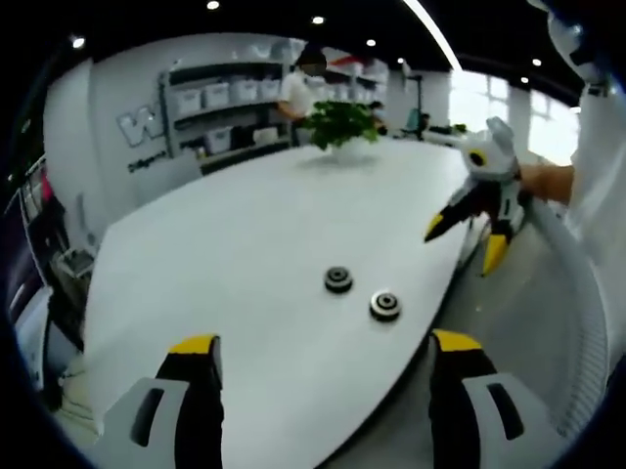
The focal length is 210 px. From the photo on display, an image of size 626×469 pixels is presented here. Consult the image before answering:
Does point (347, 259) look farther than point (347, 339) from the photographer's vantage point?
Yes

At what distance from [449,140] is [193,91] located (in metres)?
3.311

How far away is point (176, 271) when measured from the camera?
358 millimetres

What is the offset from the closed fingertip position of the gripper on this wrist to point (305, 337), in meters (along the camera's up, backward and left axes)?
(-0.066, -0.129, 0.021)

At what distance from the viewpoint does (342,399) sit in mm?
174

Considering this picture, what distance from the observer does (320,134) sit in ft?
2.797

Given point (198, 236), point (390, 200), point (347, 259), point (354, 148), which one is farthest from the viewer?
point (354, 148)

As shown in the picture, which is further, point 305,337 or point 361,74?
point 361,74

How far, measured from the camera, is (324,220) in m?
0.484

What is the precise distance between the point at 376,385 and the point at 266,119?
317.1 cm

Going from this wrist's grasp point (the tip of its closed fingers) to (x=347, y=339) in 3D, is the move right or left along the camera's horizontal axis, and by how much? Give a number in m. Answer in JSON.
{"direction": "right", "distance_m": 0.031}

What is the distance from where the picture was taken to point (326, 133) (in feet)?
2.730

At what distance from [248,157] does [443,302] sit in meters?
2.866

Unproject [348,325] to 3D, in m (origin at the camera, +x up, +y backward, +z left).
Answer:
(-0.112, -0.254, -0.038)

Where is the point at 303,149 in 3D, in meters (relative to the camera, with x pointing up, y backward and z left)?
(0.602, -1.297, 0.107)

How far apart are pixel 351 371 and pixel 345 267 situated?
0.180 meters

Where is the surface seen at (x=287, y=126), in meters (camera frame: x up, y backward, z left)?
(1.618, -2.625, 0.466)

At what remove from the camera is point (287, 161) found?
1022mm

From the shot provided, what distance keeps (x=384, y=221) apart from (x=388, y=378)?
1.140 feet

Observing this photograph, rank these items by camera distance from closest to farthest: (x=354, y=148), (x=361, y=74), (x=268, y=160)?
1. (x=354, y=148)
2. (x=268, y=160)
3. (x=361, y=74)

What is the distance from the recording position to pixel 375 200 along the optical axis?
55.6cm

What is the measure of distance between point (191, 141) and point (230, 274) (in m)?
2.534

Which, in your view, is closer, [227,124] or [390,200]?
[390,200]

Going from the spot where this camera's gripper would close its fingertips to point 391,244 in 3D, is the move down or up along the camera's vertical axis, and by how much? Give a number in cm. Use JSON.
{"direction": "up", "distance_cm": 4.9}

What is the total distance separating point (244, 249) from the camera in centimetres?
40.8

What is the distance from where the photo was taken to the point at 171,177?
95.4 centimetres

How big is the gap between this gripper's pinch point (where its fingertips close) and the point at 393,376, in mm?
145
